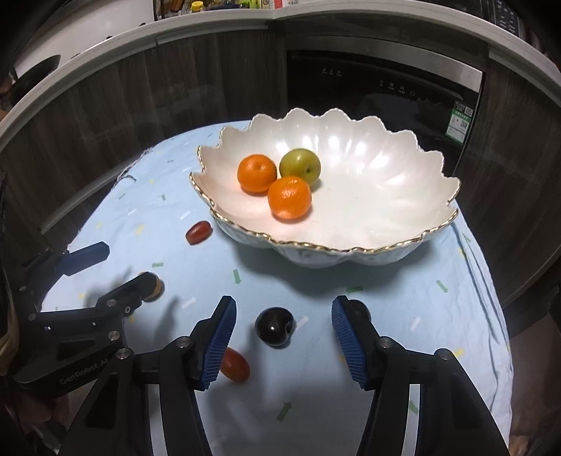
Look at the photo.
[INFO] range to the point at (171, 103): 49.4 cm.
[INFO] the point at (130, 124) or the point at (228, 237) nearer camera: The point at (228, 237).
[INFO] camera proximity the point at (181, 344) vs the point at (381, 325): The point at (181, 344).
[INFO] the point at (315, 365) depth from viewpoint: 12.6 cm.
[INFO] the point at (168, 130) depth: 54.2 cm.
